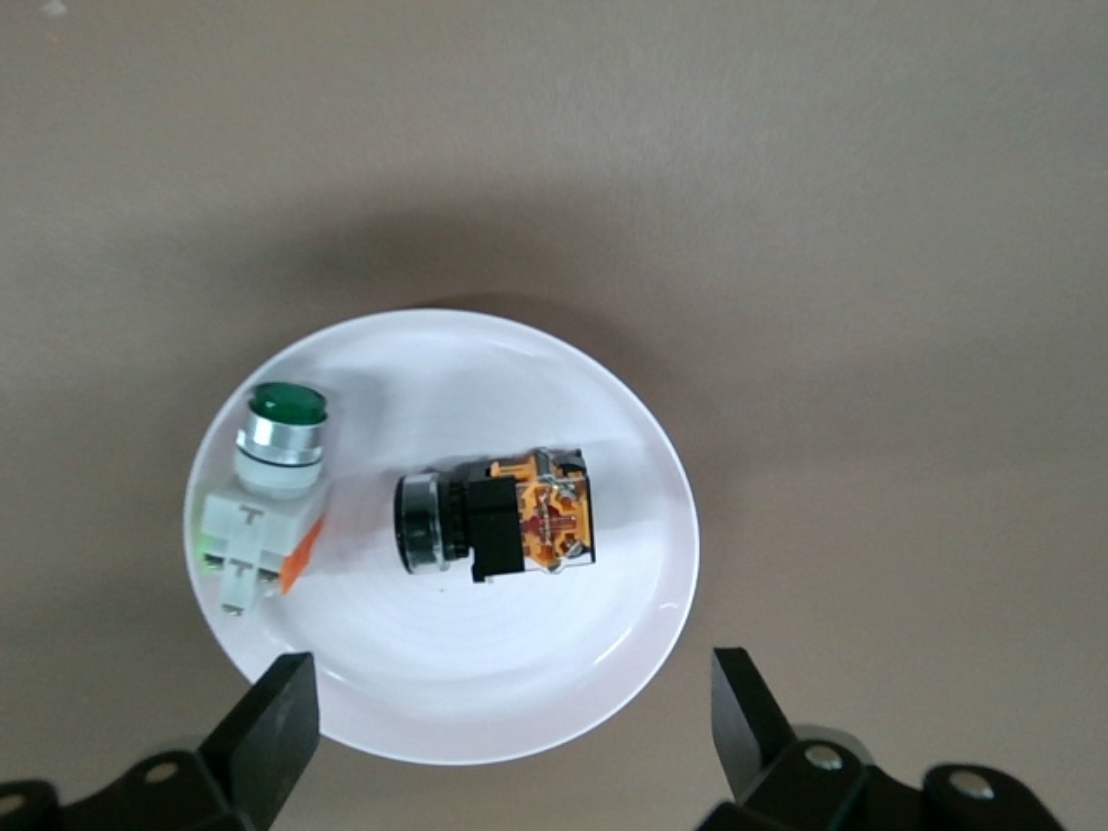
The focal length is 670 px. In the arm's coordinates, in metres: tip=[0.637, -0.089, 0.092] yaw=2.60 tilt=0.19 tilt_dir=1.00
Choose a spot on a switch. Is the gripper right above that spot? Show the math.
Switch: pixel (499, 516)
Spot straight below the gripper: (525, 531)
Offset right in the picture ~ -0.008 m
Offset up in the picture ~ 0.006 m
Picture right, in the arm's axes = (cos(yaw), sin(yaw)) = (cos(2.60), sin(2.60)) = (-0.857, 0.516)
Picture up, in the arm's axes = (-sin(yaw), cos(yaw)) = (-0.516, -0.857)
Move = offset right * picture right + offset up * picture up = -0.008 * (-0.857, 0.516) + 0.006 * (-0.516, -0.857) = (0.004, -0.009) m
New position = tip + move = (0.637, -0.089) + (0.004, -0.009) = (0.641, -0.098) m
Distance to move = sqrt(0.004**2 + (-0.009)**2) = 0.010 m
Lined up (within 0.02 m)? 0.010 < 0.02, so yes
